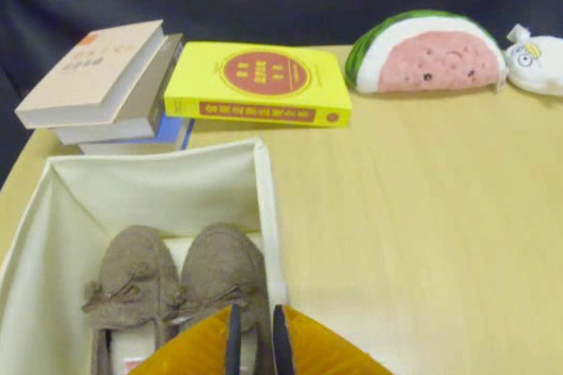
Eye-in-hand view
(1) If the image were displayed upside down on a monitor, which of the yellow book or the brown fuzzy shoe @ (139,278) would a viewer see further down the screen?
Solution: the yellow book
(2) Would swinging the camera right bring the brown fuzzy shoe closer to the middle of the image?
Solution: no
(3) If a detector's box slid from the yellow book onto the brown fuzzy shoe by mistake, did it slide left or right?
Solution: left
